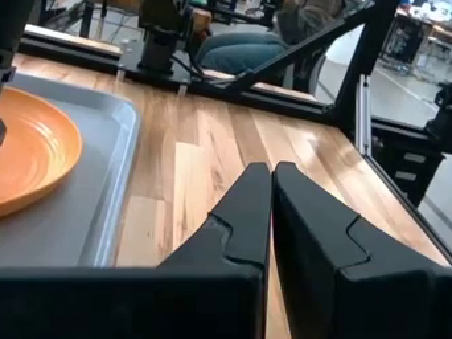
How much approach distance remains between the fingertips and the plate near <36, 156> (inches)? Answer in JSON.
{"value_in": 11.2}

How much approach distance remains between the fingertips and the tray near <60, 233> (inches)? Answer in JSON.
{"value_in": 7.7}

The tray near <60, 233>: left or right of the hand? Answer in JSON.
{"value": "left"}

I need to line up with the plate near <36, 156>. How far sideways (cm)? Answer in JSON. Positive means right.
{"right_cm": -21.4}

